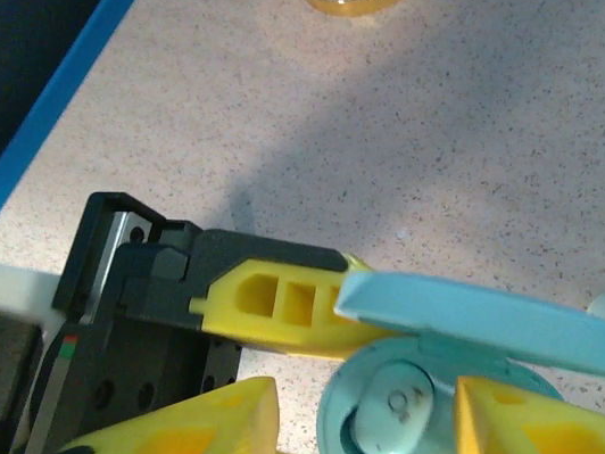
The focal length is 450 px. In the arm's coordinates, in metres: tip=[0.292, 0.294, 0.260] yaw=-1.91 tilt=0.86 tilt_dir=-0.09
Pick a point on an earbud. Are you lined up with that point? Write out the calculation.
Earbud: pixel (394, 411)
Spot straight below the gripper: (369, 399)
Gap right in the picture ~ 0.005 m
Gap up in the picture ~ -0.002 m
Picture right, in the arm's axes = (cos(yaw), sin(yaw)) = (cos(-1.91), sin(-1.91)) = (-0.333, -0.943)
Picture up, in the arm's axes = (-sin(yaw), cos(yaw)) = (0.943, -0.333)
Move = gap right * picture right + gap up * picture up = 0.005 * (-0.333, -0.943) + (-0.002) * (0.943, -0.333) = (-0.004, -0.004) m
Goal = tip + move = (0.292, 0.294) + (-0.004, -0.004) = (0.288, 0.290) m
Length of the move = sqrt((-0.004)**2 + (-0.004)**2) = 0.006 m
Lined up (within 0.02 m)? 0.006 < 0.02, so yes
